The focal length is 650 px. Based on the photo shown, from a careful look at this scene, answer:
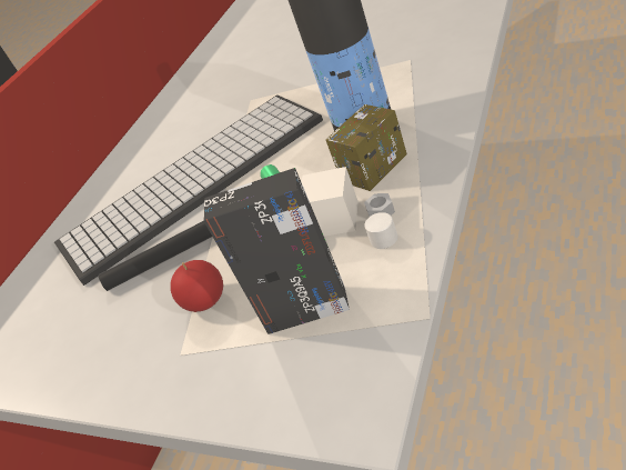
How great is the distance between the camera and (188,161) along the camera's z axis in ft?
3.397

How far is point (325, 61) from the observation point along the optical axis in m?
0.843

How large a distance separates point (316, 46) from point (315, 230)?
0.307 m

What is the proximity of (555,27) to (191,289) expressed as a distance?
1.915 metres

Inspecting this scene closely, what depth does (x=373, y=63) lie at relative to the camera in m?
0.866

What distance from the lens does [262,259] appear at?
2.144ft

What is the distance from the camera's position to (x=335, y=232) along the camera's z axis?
2.664 feet

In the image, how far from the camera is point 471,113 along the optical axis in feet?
2.994

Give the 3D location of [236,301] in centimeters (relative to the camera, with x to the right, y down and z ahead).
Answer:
(-9.1, 8.0, 78.1)

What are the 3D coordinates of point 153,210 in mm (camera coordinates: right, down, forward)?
(-236, -36, 962)

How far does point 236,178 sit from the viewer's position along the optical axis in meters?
0.973

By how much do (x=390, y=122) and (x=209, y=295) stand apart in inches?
12.59

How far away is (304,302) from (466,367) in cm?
75.2

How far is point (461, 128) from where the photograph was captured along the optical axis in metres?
0.895

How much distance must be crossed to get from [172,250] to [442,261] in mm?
362

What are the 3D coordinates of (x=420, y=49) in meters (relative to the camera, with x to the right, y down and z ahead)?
(0.180, -0.312, 1.095)

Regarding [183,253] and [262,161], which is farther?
[262,161]

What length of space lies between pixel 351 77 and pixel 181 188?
308 millimetres

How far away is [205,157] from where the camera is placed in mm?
1022
